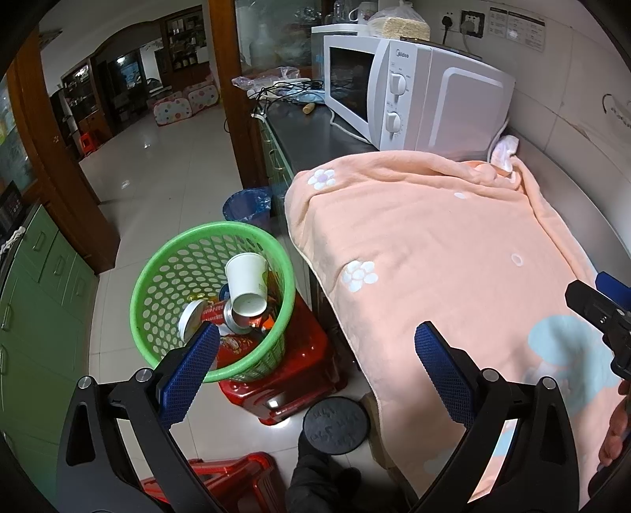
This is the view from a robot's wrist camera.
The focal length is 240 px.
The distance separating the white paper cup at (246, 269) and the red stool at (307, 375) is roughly 324 mm.
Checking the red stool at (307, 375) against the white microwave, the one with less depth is the white microwave.
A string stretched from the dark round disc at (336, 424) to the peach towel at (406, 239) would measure 628 mm.
